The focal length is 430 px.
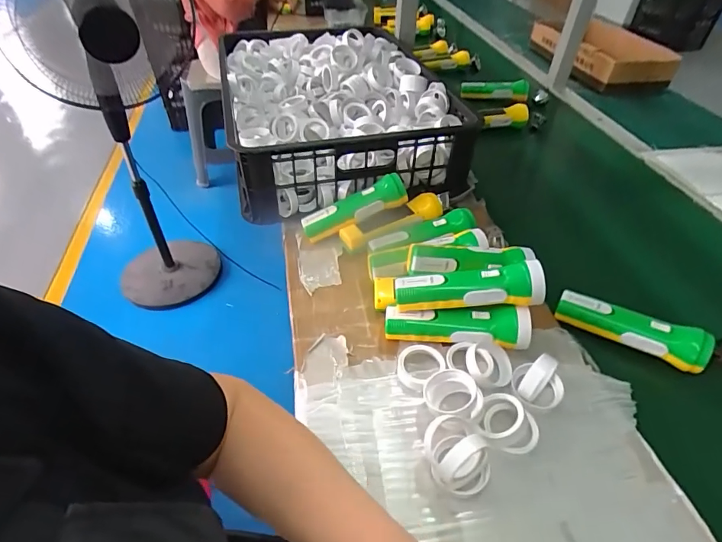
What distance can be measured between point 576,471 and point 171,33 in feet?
7.947

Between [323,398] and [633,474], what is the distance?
0.310 metres

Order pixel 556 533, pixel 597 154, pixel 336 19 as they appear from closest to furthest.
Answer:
1. pixel 556 533
2. pixel 597 154
3. pixel 336 19

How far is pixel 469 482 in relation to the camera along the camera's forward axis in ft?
1.291

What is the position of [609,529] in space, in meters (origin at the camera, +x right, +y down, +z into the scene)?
(0.219, 0.227, 0.375)

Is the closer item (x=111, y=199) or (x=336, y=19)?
(x=336, y=19)

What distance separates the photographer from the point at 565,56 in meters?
1.129

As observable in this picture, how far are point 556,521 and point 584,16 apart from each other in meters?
1.177

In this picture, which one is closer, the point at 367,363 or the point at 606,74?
the point at 367,363

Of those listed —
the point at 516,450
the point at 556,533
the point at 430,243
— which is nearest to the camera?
the point at 556,533

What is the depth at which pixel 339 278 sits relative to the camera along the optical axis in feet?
1.952

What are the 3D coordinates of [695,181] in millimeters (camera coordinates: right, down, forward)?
(635, -170, 809)

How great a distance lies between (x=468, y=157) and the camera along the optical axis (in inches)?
27.42

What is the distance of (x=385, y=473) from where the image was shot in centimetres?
40.2

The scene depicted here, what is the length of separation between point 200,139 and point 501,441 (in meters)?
2.167

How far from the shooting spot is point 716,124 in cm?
116.0

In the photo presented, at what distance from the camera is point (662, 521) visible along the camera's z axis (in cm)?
38.0

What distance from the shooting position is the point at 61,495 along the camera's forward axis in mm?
188

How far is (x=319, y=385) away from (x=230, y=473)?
154 millimetres

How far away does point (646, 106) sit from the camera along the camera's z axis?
1.159 meters

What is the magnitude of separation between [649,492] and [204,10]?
1.853 meters

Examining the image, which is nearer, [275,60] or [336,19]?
[275,60]

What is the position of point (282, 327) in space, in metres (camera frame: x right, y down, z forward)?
(-0.271, 0.195, 1.460)
